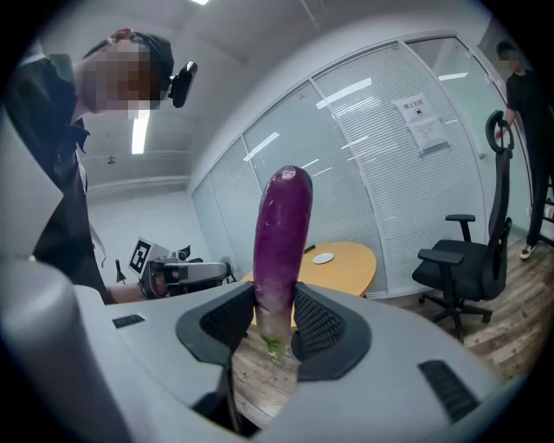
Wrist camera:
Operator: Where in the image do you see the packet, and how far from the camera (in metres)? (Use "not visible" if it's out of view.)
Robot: not visible
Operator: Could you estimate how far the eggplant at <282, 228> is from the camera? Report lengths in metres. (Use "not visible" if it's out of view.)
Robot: About 0.10 m.
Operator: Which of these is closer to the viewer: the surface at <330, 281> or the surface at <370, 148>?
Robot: The surface at <330, 281>, by the look of it.
